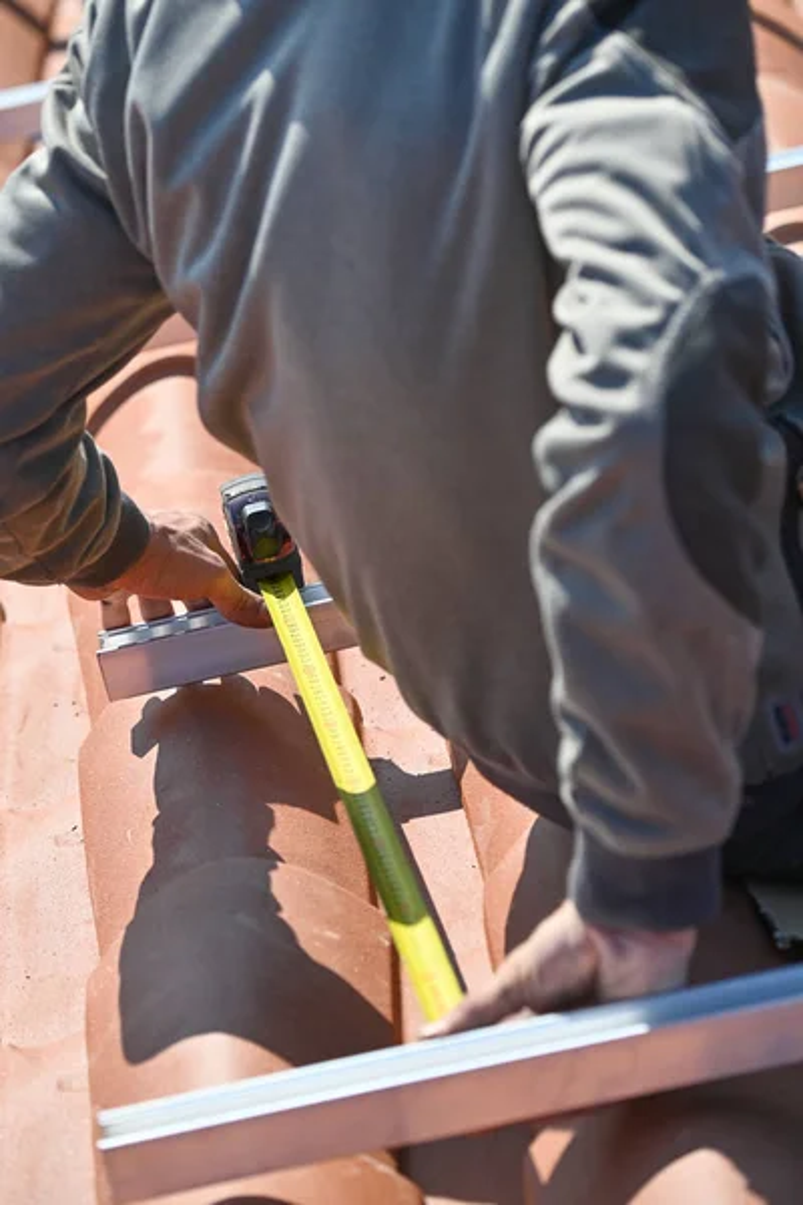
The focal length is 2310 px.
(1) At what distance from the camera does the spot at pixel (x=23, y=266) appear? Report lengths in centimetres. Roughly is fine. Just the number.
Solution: 165
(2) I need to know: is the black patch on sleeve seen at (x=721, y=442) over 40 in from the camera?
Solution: yes
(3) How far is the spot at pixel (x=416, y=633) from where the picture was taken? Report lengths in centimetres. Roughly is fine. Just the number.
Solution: 156
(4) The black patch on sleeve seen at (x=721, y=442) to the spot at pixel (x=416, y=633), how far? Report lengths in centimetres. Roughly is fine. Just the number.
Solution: 29
